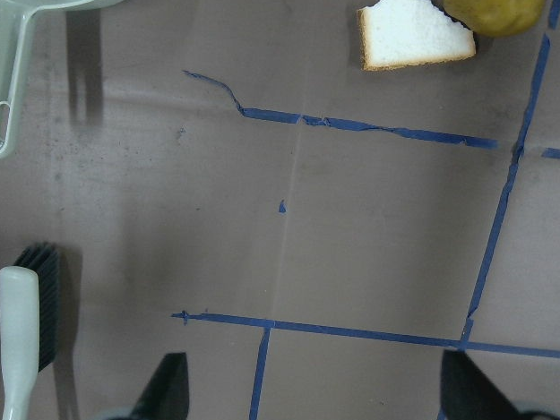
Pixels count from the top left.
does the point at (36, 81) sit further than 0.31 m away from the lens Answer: Yes
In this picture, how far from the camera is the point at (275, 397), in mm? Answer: ~519 mm
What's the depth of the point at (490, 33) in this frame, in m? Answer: ~0.374 m
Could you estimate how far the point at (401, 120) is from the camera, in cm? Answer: ~43.3 cm
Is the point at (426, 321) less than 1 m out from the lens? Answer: Yes
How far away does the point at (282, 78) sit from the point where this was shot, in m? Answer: ~0.421 m
